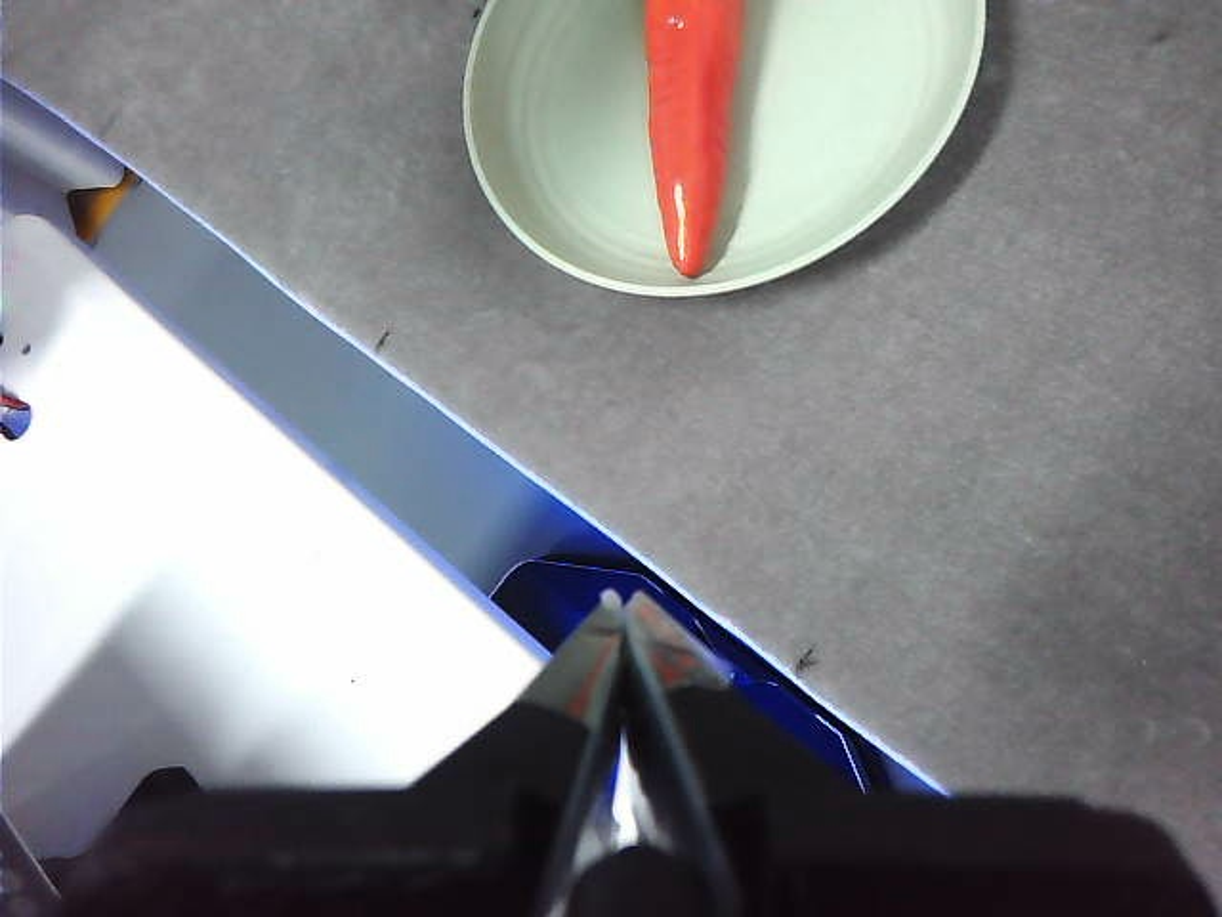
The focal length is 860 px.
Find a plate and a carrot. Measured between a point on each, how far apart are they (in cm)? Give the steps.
Plate: pixel (850, 96), depth: about 33.0 cm
Carrot: pixel (694, 37), depth: about 33.0 cm
Difference across the image: about 6.4 cm
Depth difference = 33.0 - 33.0 = 0.0 cm
Straight-line distance = sqrt(difference across the image^2 + depth difference^2) = sqrt(6.4^2 + 0.0^2) = 6.4 cm
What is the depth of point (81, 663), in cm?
38.8
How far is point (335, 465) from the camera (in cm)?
39.5
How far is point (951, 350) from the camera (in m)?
0.296
